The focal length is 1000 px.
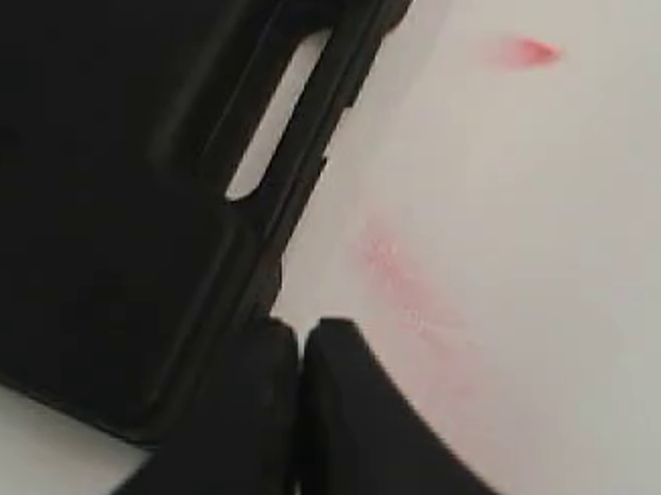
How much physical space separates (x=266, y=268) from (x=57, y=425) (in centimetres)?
10.6

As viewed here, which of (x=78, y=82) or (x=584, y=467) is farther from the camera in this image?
(x=78, y=82)

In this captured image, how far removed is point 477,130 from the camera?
389mm

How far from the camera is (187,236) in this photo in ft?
1.10

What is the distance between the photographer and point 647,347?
347 millimetres

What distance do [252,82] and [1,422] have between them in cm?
16.3

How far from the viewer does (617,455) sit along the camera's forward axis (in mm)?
338

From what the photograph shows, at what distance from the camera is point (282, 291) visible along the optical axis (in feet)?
1.25

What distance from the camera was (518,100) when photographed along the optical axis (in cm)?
39.0

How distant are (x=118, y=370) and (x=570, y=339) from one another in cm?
15.4

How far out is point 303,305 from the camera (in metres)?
0.38

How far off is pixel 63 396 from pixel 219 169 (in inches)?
3.88

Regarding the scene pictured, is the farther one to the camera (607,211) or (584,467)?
(607,211)

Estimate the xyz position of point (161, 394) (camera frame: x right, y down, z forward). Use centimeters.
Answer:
(-5.4, 4.6, 32.1)

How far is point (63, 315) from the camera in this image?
33.8 cm

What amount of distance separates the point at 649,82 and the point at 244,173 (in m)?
0.16

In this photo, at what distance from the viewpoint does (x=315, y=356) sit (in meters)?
0.11

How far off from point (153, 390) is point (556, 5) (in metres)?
0.22

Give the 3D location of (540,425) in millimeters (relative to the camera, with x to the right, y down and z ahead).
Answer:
(70, 59, 346)

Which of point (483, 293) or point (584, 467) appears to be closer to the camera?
point (584, 467)

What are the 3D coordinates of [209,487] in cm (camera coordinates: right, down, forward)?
(-0.9, 1.9, 7.9)
